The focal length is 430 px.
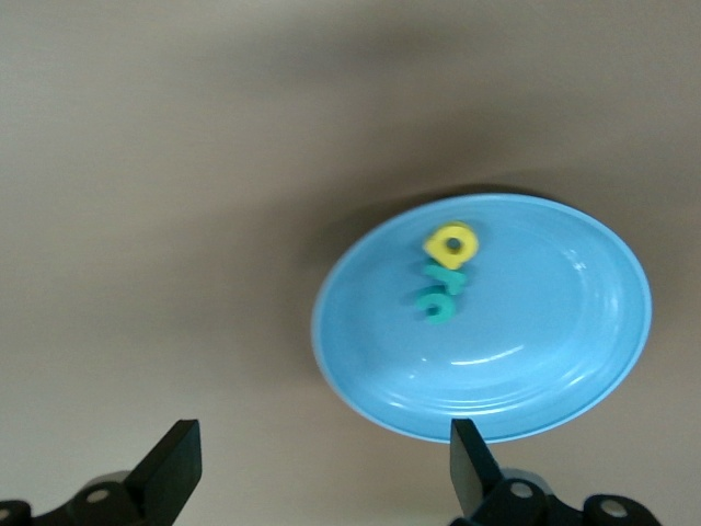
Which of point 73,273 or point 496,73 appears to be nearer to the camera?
point 496,73

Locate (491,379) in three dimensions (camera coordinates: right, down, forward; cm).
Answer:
(9.6, 7.8, 29.5)

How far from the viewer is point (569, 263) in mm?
240

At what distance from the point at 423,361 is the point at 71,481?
0.386m

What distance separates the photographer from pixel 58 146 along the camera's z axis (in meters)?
0.231

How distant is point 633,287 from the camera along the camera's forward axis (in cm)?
23.0

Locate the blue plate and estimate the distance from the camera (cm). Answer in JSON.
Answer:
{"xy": [548, 318], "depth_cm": 26.4}

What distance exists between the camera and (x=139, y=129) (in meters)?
0.223

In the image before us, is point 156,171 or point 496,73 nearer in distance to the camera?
point 496,73

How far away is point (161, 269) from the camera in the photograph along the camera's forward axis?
27.2 cm

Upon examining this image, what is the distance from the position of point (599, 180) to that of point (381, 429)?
23.9 centimetres

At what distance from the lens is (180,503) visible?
5.23 inches

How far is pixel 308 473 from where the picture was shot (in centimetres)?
38.4

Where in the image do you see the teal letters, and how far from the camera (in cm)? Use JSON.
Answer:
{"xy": [444, 281], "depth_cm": 25.5}

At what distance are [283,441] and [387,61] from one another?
0.303 meters

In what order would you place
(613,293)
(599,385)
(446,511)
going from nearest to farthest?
1. (613,293)
2. (599,385)
3. (446,511)

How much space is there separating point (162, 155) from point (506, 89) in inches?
7.12

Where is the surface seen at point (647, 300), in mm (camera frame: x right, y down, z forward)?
(160, 18, 229)

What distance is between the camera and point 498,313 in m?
0.266
